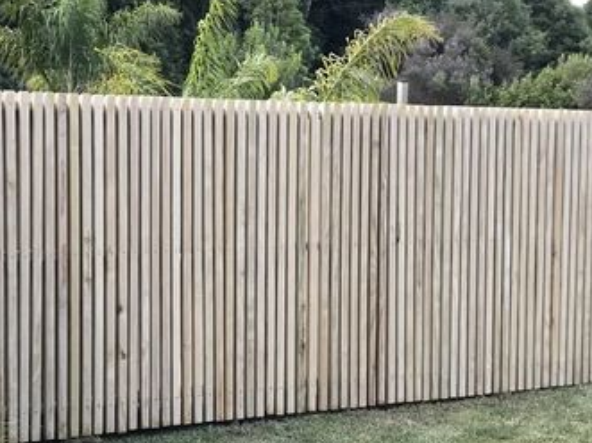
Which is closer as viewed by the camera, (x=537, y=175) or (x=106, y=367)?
(x=106, y=367)

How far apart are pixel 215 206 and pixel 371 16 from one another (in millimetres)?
23271

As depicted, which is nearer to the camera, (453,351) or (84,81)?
(453,351)

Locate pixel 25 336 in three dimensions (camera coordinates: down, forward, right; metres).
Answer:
(0.65, 5.93, -1.52)

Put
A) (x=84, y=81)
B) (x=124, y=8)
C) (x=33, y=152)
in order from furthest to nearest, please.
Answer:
1. (x=124, y=8)
2. (x=84, y=81)
3. (x=33, y=152)

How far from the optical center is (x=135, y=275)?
629 centimetres

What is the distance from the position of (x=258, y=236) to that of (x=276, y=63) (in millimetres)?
7151

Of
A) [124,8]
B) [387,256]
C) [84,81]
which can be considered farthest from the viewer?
[124,8]

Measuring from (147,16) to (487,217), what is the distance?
1135 cm

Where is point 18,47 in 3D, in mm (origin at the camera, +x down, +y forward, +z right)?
(-2444, 14800, -3877)

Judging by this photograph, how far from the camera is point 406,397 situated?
724 centimetres

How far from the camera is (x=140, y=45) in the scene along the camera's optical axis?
62.0 feet

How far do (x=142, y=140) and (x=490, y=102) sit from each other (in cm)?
1943

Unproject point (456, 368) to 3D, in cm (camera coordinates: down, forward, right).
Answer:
(100, 744, 109)

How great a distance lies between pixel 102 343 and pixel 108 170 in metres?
1.01

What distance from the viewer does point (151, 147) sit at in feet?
20.7

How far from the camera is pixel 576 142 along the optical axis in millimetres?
7904

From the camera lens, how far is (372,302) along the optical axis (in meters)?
7.11

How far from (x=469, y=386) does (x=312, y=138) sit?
2.08 metres

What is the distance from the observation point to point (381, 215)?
23.4 feet

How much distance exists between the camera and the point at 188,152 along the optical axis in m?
6.44

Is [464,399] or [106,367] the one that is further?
[464,399]

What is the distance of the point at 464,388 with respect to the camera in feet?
24.5
